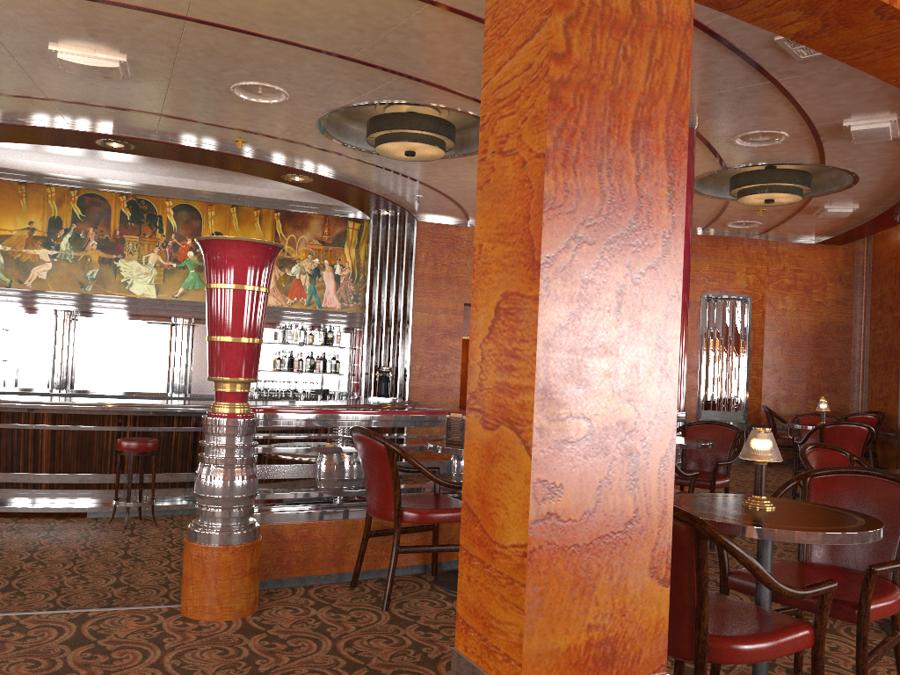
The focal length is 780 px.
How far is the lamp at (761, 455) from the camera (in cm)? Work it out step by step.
Edges: (765, 427), (753, 509)
Real span ≈ 26.4 cm
Apparent span = √((765 − 753)² + (509 − 427)²) = 83 px
Distance = focal length × real span / apparent span = 780 × 26.4 / 83 = 248.1 cm
